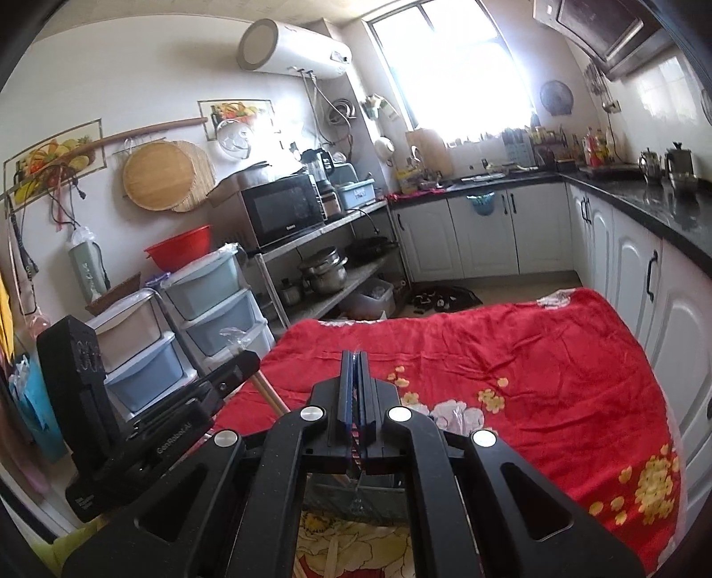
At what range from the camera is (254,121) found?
141.6cm

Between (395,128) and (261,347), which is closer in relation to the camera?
(261,347)

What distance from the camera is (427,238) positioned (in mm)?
1884

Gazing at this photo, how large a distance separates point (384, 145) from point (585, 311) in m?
2.091

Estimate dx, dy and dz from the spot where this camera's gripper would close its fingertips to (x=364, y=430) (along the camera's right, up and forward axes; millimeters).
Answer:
(2, -5, -54)

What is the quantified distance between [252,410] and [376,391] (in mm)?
482

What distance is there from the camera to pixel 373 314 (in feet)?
5.284

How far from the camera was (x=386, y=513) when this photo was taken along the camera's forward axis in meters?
0.205

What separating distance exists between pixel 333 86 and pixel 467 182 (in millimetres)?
1377

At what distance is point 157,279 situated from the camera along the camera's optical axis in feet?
2.441

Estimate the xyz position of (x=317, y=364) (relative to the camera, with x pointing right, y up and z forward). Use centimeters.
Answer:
(-7.7, -15.7, 57.7)

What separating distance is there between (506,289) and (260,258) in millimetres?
1579

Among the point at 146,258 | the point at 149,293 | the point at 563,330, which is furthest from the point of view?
the point at 146,258

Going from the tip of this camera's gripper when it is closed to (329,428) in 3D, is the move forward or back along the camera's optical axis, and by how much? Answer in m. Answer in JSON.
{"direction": "back", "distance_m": 0.052}

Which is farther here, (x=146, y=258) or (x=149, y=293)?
(x=146, y=258)

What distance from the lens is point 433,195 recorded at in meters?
1.702

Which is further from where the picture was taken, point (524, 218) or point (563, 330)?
point (524, 218)

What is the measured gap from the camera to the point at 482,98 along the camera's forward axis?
65.18 inches

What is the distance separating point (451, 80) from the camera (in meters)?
1.715

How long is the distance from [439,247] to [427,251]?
100mm

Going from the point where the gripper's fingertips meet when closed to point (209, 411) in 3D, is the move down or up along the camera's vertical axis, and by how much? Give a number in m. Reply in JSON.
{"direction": "down", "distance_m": 0.032}

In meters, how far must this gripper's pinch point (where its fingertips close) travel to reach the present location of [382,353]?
0.425

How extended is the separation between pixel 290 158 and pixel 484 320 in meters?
1.652

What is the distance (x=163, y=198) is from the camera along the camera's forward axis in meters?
0.973

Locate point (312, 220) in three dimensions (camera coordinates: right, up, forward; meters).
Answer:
(-0.194, 0.343, 1.260)

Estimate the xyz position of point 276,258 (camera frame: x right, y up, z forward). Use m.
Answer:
(-0.449, 0.196, 1.546)

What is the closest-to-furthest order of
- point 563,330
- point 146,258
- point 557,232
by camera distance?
point 563,330, point 146,258, point 557,232
